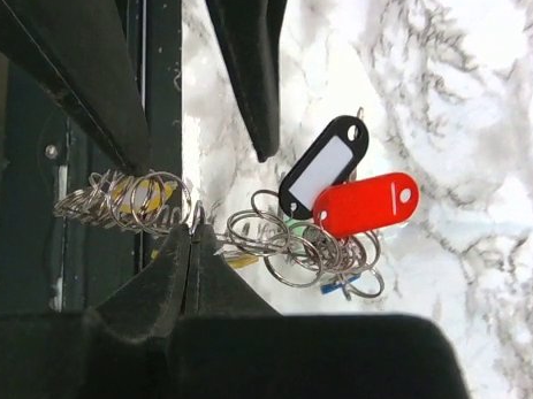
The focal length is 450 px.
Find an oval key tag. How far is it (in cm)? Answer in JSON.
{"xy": [333, 155], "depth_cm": 18.0}
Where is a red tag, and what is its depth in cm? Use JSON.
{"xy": [372, 204], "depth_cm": 17.7}
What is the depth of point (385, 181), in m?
0.177
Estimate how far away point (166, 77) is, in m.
0.392
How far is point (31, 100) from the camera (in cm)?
40.5
